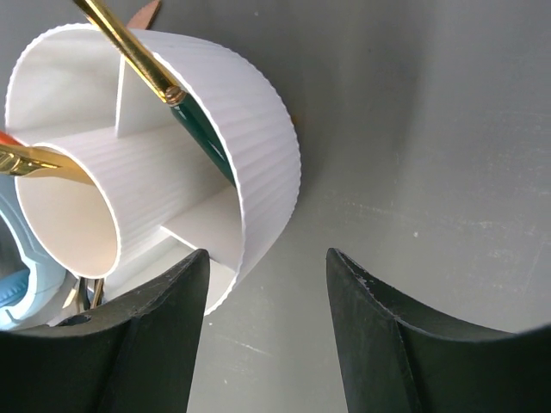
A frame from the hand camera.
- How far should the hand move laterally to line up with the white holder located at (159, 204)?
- 0.050 m left
